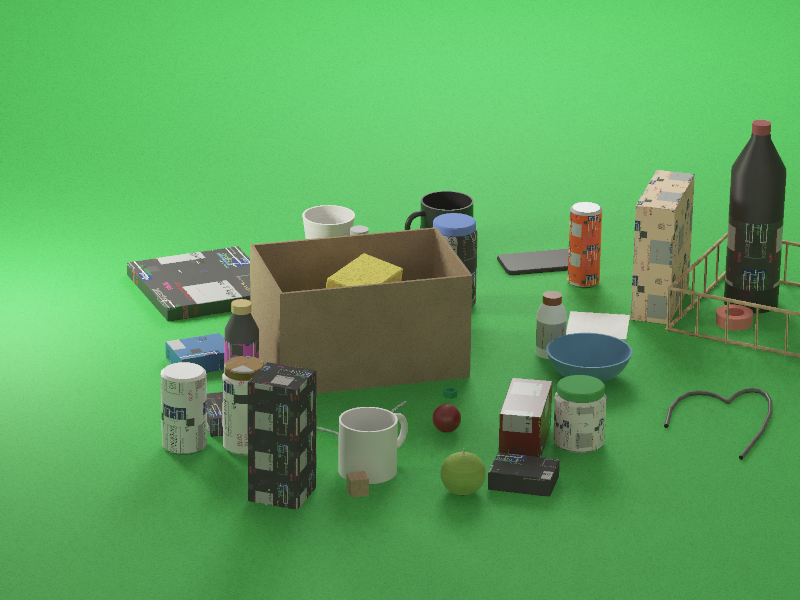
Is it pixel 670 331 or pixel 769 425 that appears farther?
pixel 670 331

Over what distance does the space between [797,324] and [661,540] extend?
797 mm

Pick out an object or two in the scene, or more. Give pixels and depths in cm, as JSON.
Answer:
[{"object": "box", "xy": [281, 435], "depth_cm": 455.9}]

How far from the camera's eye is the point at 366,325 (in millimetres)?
4931

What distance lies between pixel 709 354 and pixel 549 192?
718 millimetres

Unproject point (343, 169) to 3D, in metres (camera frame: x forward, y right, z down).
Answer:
(5.819, -0.101, -0.233)

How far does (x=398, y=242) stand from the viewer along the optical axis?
5110mm

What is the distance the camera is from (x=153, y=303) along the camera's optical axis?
5.249 m

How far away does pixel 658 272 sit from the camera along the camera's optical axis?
203.82 inches

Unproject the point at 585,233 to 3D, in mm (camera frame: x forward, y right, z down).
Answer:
(5296, 301, -108)

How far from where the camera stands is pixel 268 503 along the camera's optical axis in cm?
460.9

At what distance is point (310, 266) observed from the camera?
5086mm

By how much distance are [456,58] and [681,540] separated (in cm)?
203.8

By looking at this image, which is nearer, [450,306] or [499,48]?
[450,306]

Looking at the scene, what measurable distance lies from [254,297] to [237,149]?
2.935ft

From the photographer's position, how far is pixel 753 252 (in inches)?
205.12

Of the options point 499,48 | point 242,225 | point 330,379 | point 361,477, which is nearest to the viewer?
point 361,477

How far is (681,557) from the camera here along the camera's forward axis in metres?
4.481
